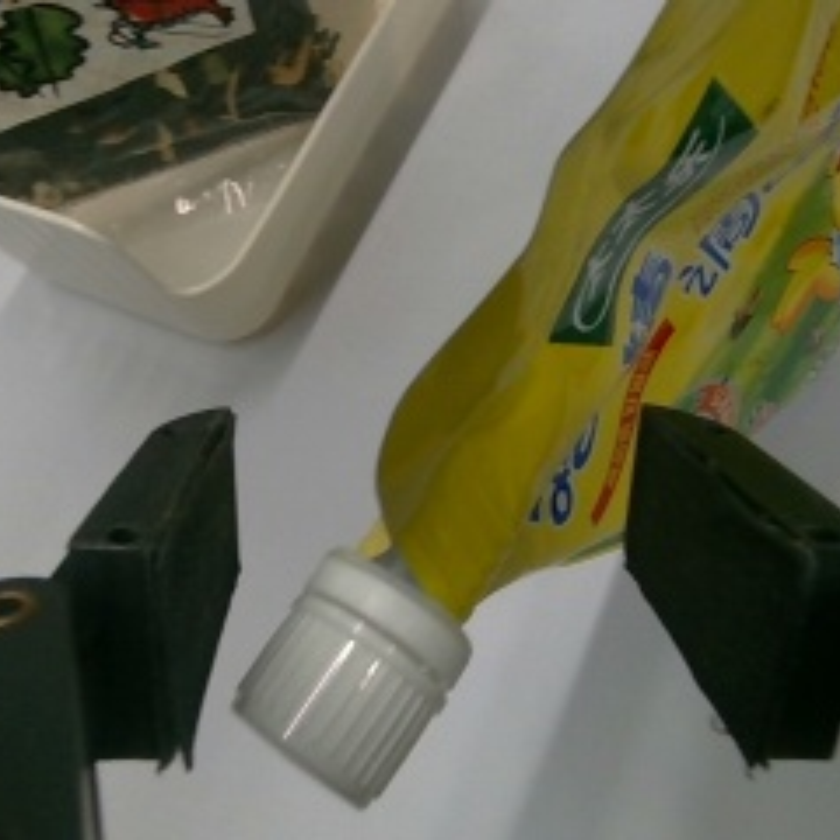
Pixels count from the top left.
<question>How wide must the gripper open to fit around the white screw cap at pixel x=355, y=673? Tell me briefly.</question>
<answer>To grasp the white screw cap at pixel x=355, y=673, the gripper must open about 1.9cm.</answer>
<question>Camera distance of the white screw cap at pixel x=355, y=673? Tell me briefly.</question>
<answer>The white screw cap at pixel x=355, y=673 has a depth from the camera of 8.0cm.</answer>
